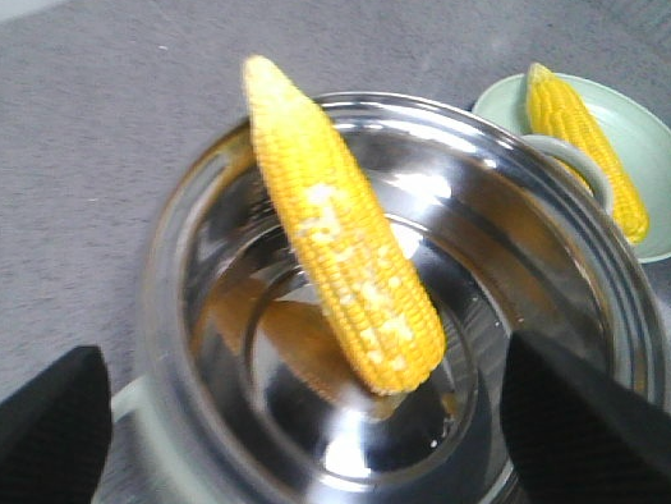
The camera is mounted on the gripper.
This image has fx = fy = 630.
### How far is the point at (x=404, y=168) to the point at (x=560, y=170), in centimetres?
Close to 8.5 centimetres.

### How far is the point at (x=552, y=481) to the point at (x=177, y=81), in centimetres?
Close to 46.5 centimetres.

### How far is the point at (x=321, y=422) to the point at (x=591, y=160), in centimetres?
Close to 21.1 centimetres.

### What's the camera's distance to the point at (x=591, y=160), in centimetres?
I'd say 36.4 centimetres.

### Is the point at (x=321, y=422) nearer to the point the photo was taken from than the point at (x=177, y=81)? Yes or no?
yes

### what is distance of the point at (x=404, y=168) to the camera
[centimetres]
Close to 37.3 centimetres.

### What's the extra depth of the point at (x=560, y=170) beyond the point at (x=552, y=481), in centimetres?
By about 23.6 centimetres.

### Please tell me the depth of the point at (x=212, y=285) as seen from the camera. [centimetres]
It's about 32.8 centimetres away.

